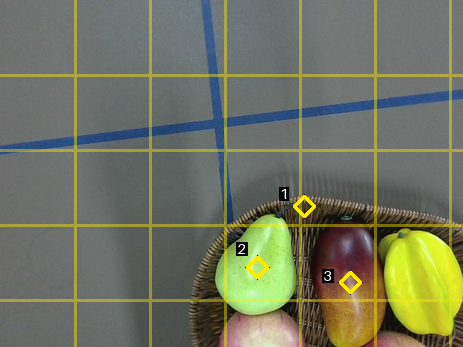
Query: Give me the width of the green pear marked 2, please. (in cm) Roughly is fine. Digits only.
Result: 7
